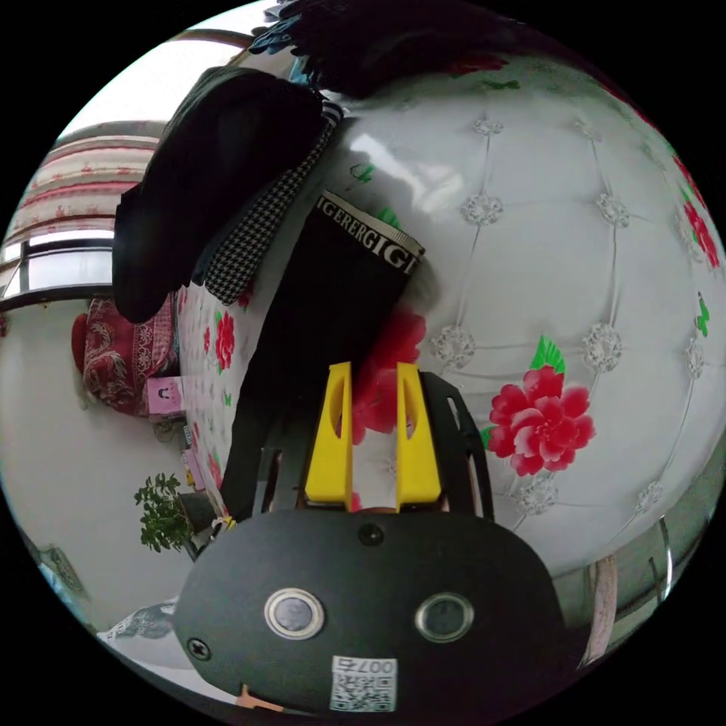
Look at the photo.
Question: I'd like to know which is nearer the camera: the point at (341,244) or the point at (361,228).
[1] the point at (361,228)
[2] the point at (341,244)
Answer: [1] the point at (361,228)

Question: Estimate how far the point at (361,228) lies from the point at (190,367) in the physical scene.
[1] 1052 millimetres
[2] 2062 millimetres
[3] 537 millimetres
Answer: [1] 1052 millimetres

Question: Straight-line distance, the point at (517,345) to the point at (370,218)?
[1] 32 millimetres
[2] 154 millimetres
[3] 71 millimetres
Answer: [2] 154 millimetres

